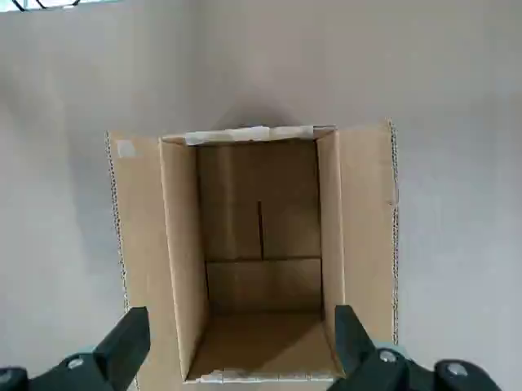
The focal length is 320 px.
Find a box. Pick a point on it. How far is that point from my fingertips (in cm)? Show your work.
Where the fingertips would meet: pixel (244, 307), depth ≈ 15.6 cm
Box: pixel (256, 228), depth ≈ 61.5 cm
Forward = object depth − fingertip depth = 61.5 − 15.6 = 45.9 cm
Right of the fingertips ≈ -0.2 cm
Down from the fingertips ≈ 0.7 cm
Straight-line distance = √(forward² + right² + down²) = √(45.9² + (-0.2)² + 0.7²) = 45.9 cm
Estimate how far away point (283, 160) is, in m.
0.596
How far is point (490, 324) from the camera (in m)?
0.616
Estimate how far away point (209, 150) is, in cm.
59.9
